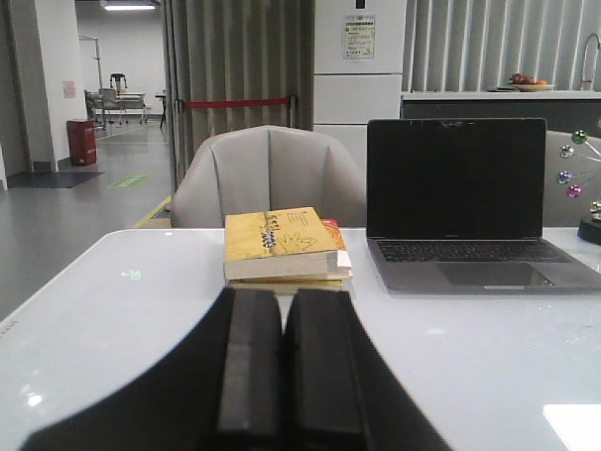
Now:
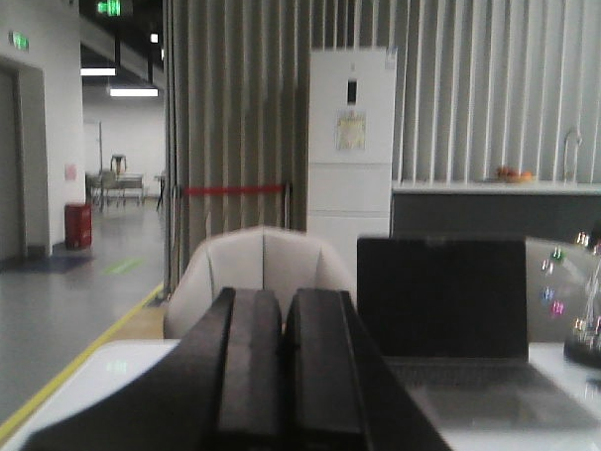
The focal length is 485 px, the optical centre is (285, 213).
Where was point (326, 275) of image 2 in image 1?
[334, 169]
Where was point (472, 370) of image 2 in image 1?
[484, 248]
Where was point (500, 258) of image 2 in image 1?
[519, 136]
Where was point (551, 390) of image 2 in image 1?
[566, 260]
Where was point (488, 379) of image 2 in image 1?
[500, 254]
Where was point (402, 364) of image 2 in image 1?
[412, 244]
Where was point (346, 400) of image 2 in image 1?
on the gripper
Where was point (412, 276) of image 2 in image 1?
[426, 156]
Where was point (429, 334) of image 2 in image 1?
[441, 215]
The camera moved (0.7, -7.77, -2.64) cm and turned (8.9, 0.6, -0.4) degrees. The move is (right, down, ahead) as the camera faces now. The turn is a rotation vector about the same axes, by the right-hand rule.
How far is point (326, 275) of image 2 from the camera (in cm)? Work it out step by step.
In image 1: (334, 169)
Lens distortion: small
With the camera's turn undone = (334, 169) rotated by (-8.9, -0.6, 0.4) degrees = (329, 245)
Disparity in y = 245 - 275 = -30 px
Pixels from centre = 245 - 213 = 32 px
Depth = (focal length * move down - pixels from centre * move ahead) / disparity = (485 * (-7.77) - 32 * (-2.64)) / (-30) = (-3768.45 - (-84.48)) / (-30) = -3683.97 / (-30) = 122.8 cm
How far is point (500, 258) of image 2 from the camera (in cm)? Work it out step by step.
In image 1: (519, 136)
Lens distortion: small
With the camera's turn undone = (519, 136) rotated by (-8.9, -0.6, 0.4) degrees = (510, 214)
Disparity in y = 214 - 258 = -44 px
Pixels from centre = 214 - 213 = 1 px
Depth = (focal length * move down - pixels from centre * move ahead) / disparity = (485 * (-7.77) - 1 * (-2.64)) / (-44) = (-3768.45 - (-2.64)) / (-44) = -3765.81 / (-44) = 85.6 cm
